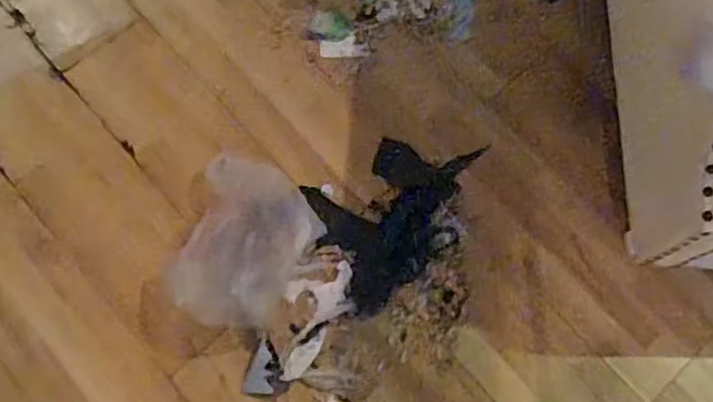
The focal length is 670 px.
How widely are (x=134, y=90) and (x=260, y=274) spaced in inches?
18.60

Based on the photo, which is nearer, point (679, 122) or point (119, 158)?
point (679, 122)

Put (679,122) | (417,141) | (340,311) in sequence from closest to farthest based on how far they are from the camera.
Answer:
(679,122) < (340,311) < (417,141)

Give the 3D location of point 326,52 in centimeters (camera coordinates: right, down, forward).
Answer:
(-6.2, -31.0, 139.2)

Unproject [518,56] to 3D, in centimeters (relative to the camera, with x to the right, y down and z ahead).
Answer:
(34.7, -30.8, 142.3)

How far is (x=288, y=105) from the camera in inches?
53.42

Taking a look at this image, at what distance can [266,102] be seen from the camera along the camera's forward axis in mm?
1356

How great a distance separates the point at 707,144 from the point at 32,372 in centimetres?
119.5

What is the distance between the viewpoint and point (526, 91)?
1395 millimetres

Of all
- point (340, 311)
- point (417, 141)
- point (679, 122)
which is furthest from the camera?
point (417, 141)

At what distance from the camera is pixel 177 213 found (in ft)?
4.24

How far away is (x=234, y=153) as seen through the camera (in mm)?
1319

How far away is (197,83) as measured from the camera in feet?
4.45

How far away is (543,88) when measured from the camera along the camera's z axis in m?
1.40

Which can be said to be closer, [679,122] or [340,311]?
[679,122]

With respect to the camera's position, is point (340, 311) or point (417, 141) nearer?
point (340, 311)

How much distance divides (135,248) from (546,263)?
784 millimetres

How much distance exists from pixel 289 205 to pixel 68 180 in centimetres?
44.7

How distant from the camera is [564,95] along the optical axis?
1390 millimetres

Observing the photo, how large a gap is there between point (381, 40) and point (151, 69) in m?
0.48

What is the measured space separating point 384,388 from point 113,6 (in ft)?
3.12

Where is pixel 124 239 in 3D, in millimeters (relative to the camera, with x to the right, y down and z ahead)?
(-447, 74, 1280)

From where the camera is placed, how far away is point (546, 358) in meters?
1.24
